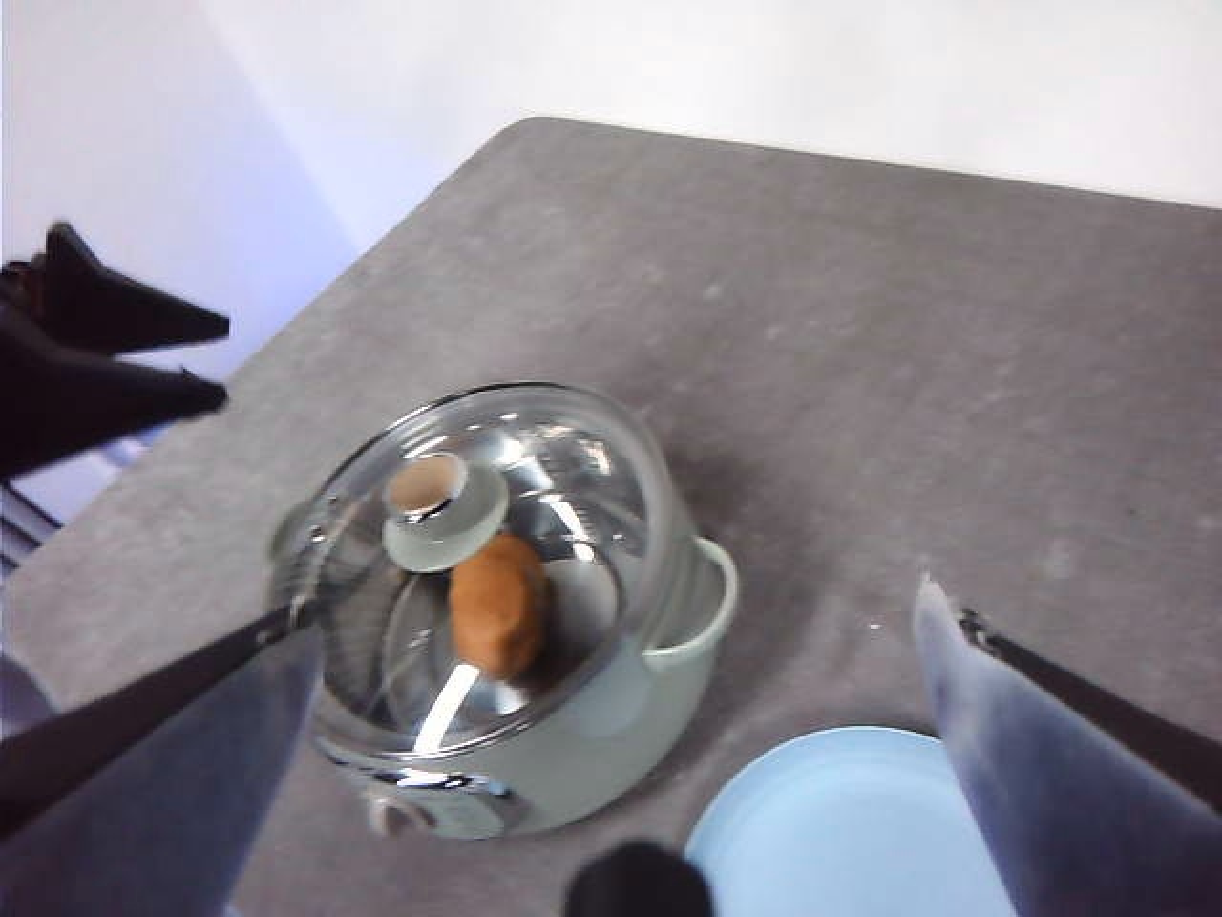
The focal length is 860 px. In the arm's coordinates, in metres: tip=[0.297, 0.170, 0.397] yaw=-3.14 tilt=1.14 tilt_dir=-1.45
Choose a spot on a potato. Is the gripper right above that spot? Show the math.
Potato: at (501, 604)
Spot straight below the gripper: below the picture
Offset right in the picture: about -0.137 m
Offset up in the picture: about 0.197 m
Picture right, in the arm's axes = (cos(yaw), sin(yaw)) = (cos(-3.14), sin(-3.14)) = (-1.000, -0.002)
Picture up, in the arm's axes = (-sin(yaw), cos(yaw)) = (0.002, -1.000)
Move = offset right * picture right + offset up * picture up = -0.137 * (-1.000, -0.002) + 0.197 * (0.002, -1.000) = (0.137, -0.197) m
Goal = tip + move = (0.297, 0.170) + (0.137, -0.197) = (0.434, -0.027) m
Length of the move = sqrt(0.137^2 + (-0.197)^2) = 0.240 m
Lined up (within 0.02 m)? 0.240 >= 0.02, so no
